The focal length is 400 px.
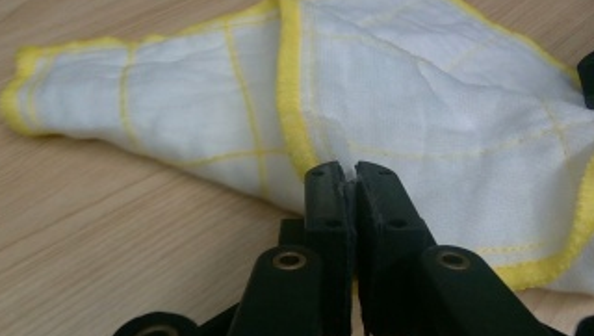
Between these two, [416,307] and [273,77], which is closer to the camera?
[416,307]

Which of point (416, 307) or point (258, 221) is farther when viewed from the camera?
point (258, 221)

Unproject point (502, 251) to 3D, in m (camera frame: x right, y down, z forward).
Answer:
(0.063, 0.026, 0.120)

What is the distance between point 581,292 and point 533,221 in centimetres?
3.2

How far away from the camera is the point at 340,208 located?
8.6cm

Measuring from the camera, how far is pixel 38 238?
0.478ft

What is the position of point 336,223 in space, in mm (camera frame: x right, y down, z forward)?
(8, 11, 82)

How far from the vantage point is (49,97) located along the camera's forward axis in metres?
0.157

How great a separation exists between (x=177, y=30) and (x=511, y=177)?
0.170 meters

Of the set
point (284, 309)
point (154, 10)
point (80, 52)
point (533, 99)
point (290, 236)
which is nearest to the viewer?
point (284, 309)

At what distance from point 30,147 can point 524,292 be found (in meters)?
0.198

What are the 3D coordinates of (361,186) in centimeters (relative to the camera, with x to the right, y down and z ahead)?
(1.6, 0.5, 9.8)

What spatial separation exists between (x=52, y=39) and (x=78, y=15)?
20 mm

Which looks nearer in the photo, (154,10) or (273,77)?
(273,77)

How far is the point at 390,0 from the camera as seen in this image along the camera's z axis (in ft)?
0.732

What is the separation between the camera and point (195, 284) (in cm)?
13.8

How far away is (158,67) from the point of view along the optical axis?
6.73 inches

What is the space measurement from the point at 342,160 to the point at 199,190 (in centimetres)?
6.2

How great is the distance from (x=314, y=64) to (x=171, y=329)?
0.119 meters

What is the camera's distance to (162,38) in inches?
7.86

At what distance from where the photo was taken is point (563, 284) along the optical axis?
124 mm

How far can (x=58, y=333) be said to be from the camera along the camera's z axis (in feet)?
0.420

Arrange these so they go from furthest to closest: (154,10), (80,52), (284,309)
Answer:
(154,10) → (80,52) → (284,309)
